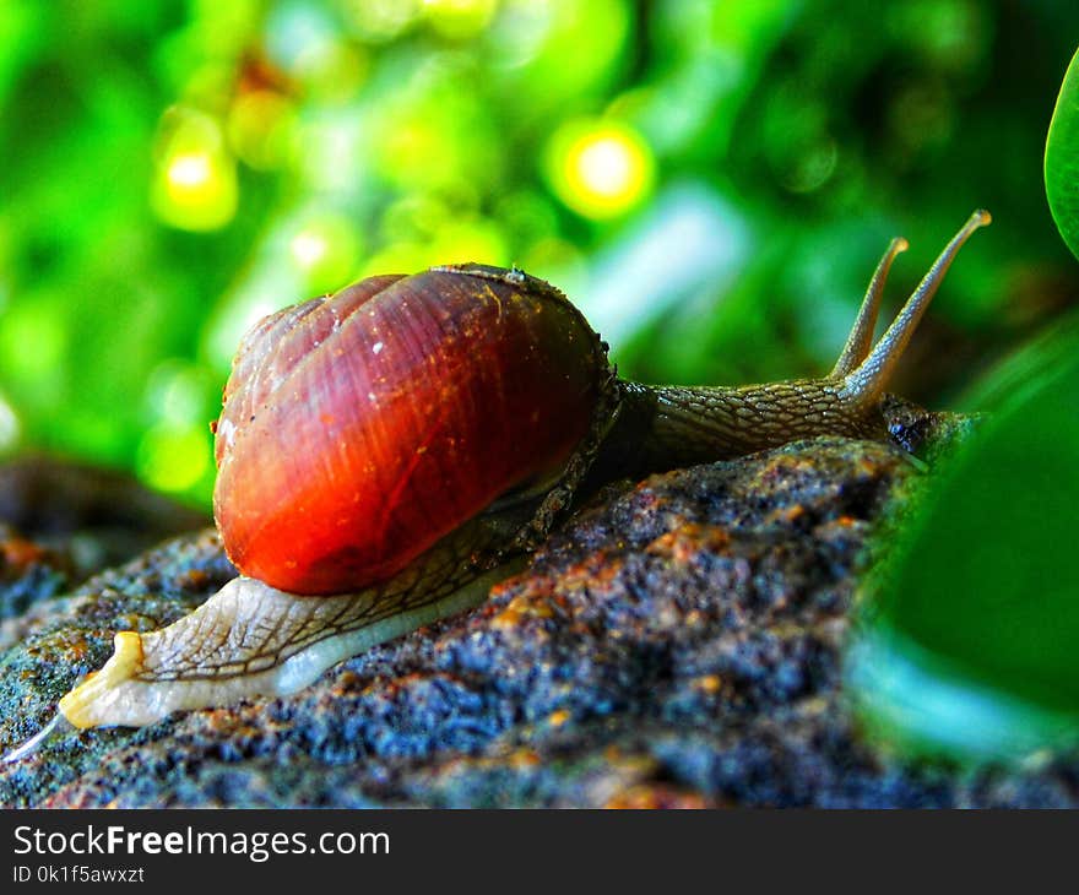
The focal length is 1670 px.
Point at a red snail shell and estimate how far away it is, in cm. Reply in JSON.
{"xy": [394, 419], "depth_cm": 12.0}
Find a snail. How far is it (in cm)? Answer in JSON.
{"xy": [440, 468], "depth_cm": 12.2}
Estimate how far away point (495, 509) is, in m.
0.129
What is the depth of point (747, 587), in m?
0.108
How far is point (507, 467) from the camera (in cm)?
12.5
